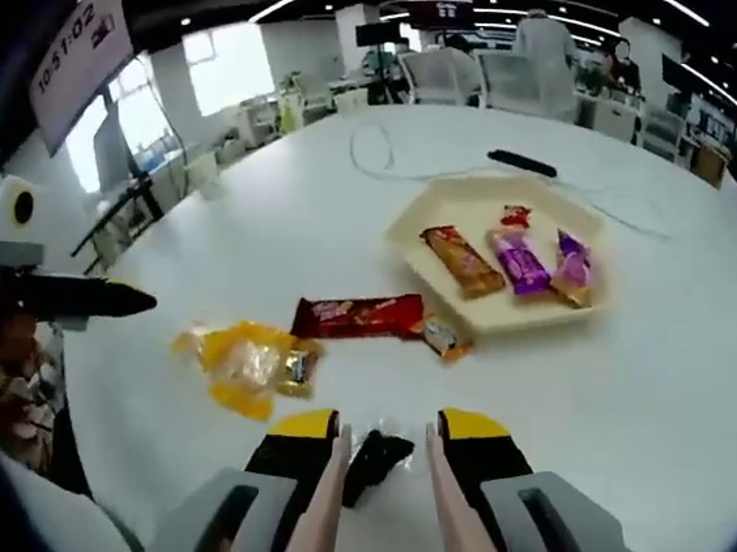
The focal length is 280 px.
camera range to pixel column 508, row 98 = 123.2 centimetres
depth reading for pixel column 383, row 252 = 26.1 centimetres
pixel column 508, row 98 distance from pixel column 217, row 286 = 173.9 centimetres
